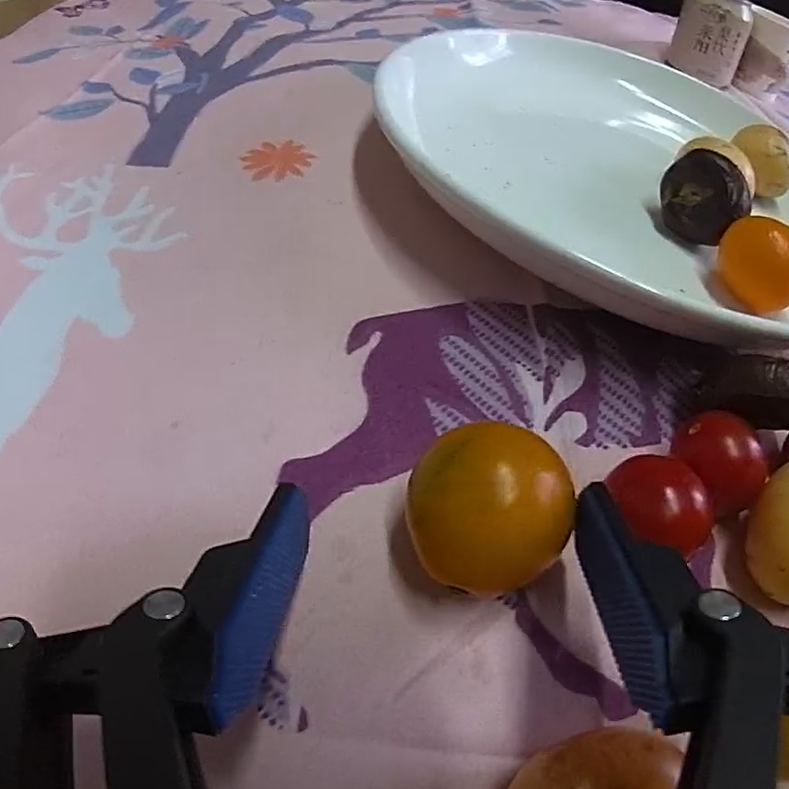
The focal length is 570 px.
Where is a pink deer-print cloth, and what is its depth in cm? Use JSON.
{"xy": [149, 275], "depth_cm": 17.7}
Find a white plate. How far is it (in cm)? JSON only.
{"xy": [547, 142], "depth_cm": 26.2}
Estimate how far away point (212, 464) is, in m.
0.137
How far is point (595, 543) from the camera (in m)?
0.105
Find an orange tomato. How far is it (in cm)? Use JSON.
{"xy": [491, 495], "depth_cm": 10.7}
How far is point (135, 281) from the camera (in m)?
0.174
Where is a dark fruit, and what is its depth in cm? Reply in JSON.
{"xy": [705, 191], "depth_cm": 20.9}
